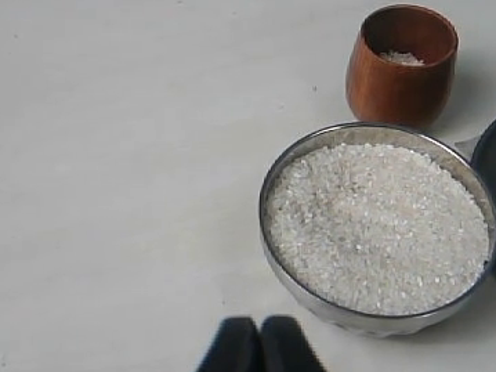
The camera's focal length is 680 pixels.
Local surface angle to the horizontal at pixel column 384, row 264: 10°
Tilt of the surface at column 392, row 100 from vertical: 3°
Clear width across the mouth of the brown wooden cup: 6.6cm
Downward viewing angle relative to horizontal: 53°
